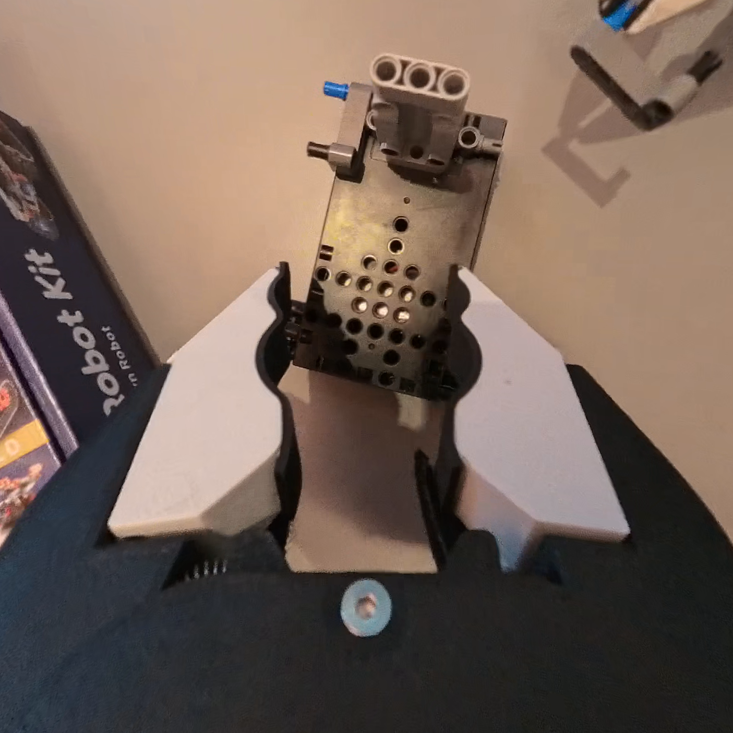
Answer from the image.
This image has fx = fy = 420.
Determine whether the spot at (392,276) or the spot at (201,302) is closer to the camera. The spot at (392,276)
How far from the camera would you say the spot at (393,10) is? 15.8 cm
How far back from the lens is the spot at (491,482)? 7.0 cm
Tell me how far into the scene the spot at (519,250) sits, measured from the camera. 16.8 cm
What's the depth to the spot at (376,538)? 19.4 cm
Q: distance between the spot at (519,250) and the spot at (392,276)? 5.9 cm
distance from camera to the spot at (151,127)? 17.7 cm
